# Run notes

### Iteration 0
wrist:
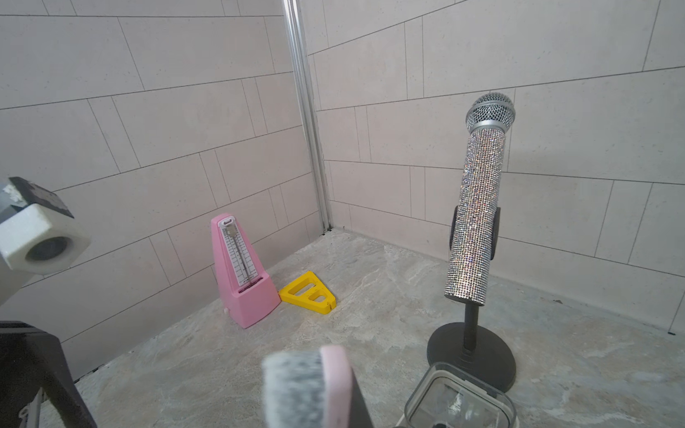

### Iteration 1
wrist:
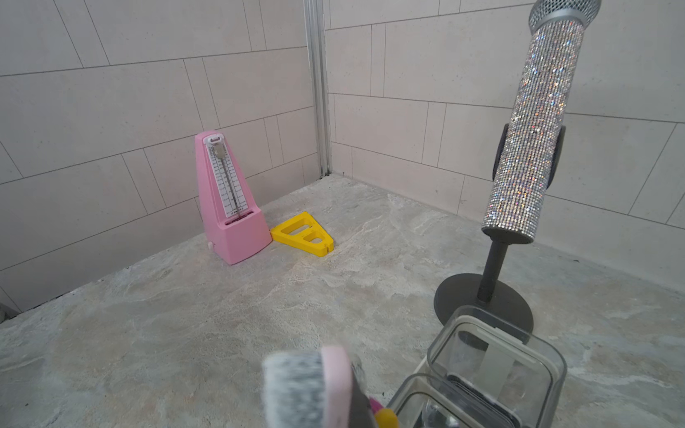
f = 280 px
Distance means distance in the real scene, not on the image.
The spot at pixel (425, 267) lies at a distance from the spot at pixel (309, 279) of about 19.2 cm.
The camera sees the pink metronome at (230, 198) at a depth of 46.5 cm.
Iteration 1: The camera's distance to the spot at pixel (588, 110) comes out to 40.0 cm.
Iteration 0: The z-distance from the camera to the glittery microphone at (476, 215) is 29.8 cm.
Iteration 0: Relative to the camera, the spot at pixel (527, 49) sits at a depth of 41.4 cm.
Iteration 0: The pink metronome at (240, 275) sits 52.7 cm from the camera.
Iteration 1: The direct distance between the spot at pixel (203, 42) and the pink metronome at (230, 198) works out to 31.5 cm.
